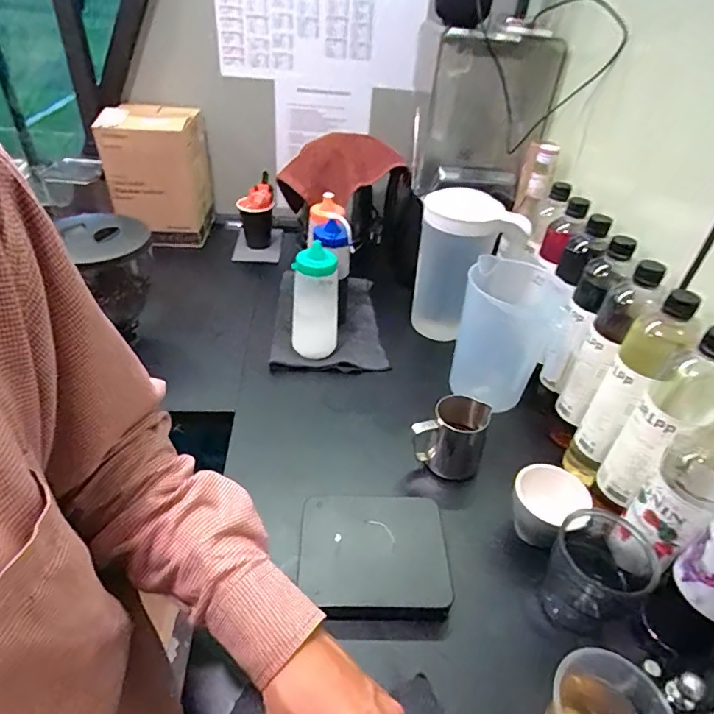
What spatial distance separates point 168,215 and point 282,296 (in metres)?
0.314

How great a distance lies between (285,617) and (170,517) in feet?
0.360

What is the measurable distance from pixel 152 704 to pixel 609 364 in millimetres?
568

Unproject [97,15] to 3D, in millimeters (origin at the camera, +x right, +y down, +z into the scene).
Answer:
(-484, -638, 908)

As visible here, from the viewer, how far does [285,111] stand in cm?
105.0

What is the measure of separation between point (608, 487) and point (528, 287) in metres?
0.301

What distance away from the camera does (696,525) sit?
454mm

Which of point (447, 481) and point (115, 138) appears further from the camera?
point (115, 138)

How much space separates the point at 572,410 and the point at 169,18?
1012mm

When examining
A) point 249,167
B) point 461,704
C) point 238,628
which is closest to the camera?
point 238,628

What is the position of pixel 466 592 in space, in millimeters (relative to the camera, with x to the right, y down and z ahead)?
(120, 258, 533)

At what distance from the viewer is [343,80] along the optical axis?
1030 mm

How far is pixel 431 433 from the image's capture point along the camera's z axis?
0.636 meters

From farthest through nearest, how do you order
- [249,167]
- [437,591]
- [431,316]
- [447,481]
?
1. [249,167]
2. [431,316]
3. [447,481]
4. [437,591]

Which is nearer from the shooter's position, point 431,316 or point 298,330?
point 298,330

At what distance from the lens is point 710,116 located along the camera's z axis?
60.2 centimetres

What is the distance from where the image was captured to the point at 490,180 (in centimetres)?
94.2

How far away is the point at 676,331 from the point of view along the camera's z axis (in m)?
0.522

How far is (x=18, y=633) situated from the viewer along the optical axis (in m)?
0.214

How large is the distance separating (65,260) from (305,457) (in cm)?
48.2

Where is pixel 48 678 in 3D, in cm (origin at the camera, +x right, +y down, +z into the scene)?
(-15.8, 16.4, 24.9)

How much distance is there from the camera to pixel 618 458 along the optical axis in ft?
1.837

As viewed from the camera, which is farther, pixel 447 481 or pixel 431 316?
pixel 431 316
